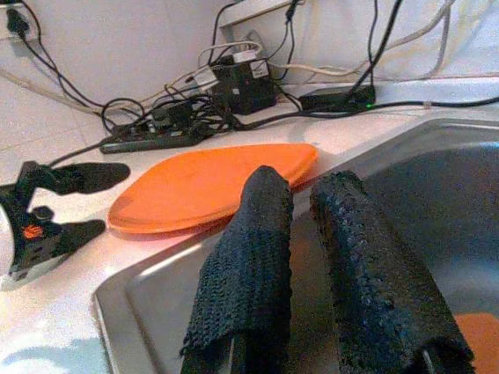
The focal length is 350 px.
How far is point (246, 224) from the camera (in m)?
0.072
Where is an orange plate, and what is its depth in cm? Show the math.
Location: (192, 189)
Opposite edges: (108, 213), (316, 152)
Size in the image = sqrt((316 - 108)^2 + (213 - 152)^2) = 217 px
Real size ≈ 22.7 cm
Depth = focal length * real size / size in the image = 350 * 22.7 / 217 = 36.6 cm
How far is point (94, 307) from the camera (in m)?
0.235
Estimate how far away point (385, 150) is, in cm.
39.2
